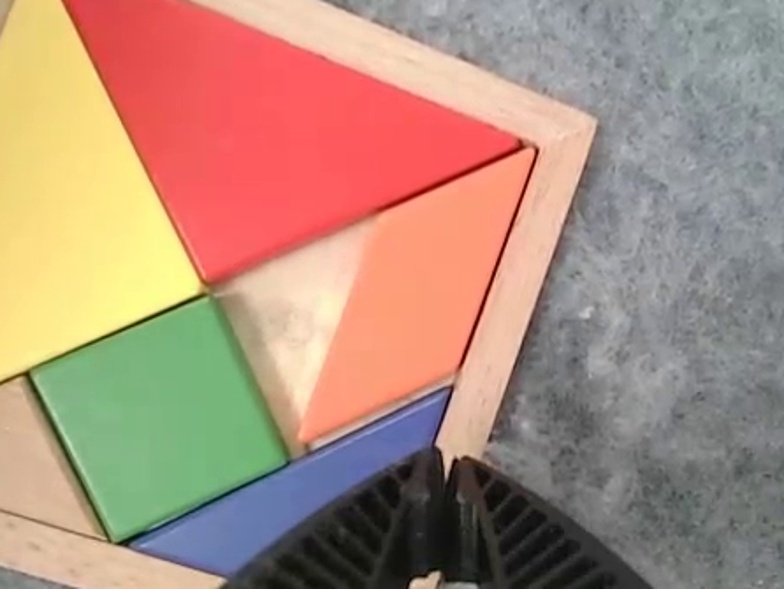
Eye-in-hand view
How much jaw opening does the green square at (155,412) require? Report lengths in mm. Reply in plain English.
For the green square at (155,412), the width is 35 mm.
